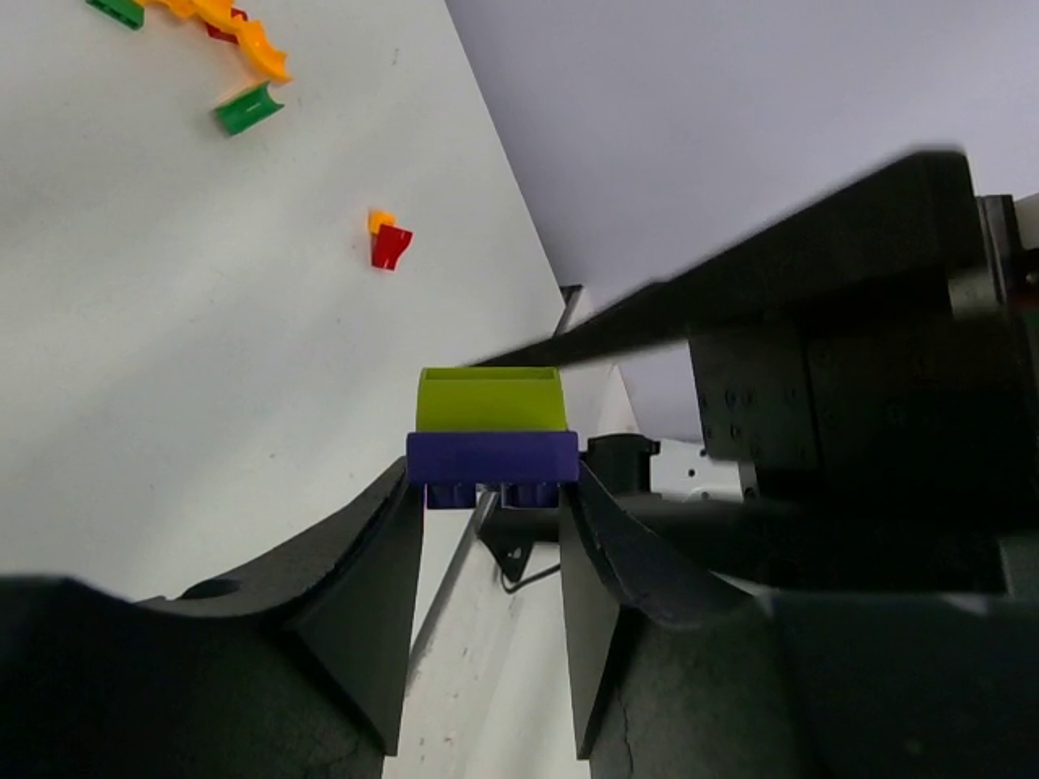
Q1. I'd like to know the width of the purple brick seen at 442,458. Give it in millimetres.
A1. 10 millimetres

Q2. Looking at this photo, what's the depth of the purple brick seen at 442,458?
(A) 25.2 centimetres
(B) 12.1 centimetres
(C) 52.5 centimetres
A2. (B) 12.1 centimetres

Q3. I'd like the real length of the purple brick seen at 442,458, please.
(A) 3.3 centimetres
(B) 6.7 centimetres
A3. (A) 3.3 centimetres

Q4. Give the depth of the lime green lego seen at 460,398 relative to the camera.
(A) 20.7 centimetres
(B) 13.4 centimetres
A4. (B) 13.4 centimetres

